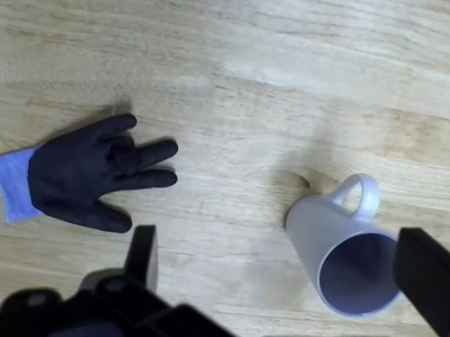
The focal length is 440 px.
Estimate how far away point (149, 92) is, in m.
0.452
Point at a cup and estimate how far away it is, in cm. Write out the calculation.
Pixel: (321, 230)
Opposite edges: (326, 195), (379, 310)
Apparent size = √((379 − 326)² + (310 − 195)²) = 127 px
Actual size ≈ 12.4 cm
Distance from the camera = focal length × actual size ÷ apparent size = 440 × 12.4 ÷ 127 = 43.0 cm
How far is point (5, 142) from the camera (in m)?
0.455
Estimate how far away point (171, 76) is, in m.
0.449
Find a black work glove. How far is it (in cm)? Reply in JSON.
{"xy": [89, 164], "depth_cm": 45.0}
